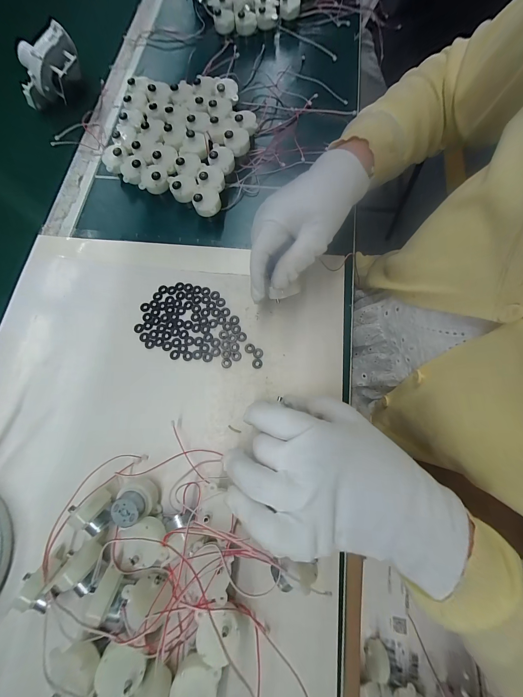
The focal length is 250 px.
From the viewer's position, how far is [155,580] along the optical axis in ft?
0.656

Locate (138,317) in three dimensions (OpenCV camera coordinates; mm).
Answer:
(-137, -35, 277)

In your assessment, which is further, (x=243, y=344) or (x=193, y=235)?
(x=193, y=235)

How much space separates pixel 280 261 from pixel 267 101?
12.15 inches

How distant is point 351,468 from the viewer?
158 mm

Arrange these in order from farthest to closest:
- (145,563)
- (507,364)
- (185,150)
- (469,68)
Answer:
(185,150) > (469,68) > (145,563) > (507,364)

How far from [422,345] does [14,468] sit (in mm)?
401

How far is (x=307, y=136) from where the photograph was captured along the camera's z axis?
1.104 feet

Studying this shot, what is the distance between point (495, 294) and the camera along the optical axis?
6.69 inches

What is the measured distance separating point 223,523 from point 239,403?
0.325 feet

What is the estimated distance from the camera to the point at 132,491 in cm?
21.1

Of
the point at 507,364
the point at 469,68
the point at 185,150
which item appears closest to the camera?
the point at 507,364

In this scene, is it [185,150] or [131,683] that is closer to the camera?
[131,683]

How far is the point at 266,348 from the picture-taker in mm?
264

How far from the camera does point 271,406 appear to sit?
0.654 ft

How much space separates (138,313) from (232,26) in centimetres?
47.2

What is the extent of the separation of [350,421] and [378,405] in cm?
13.4

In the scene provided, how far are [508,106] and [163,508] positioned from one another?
465 mm

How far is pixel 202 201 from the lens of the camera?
28.6cm

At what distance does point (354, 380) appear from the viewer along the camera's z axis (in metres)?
0.328

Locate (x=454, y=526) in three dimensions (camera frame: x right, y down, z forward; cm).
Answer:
(11.4, 10.6, 14.7)

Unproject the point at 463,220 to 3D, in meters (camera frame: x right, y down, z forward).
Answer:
(0.155, -0.098, 0.190)

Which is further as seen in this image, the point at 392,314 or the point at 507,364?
the point at 392,314
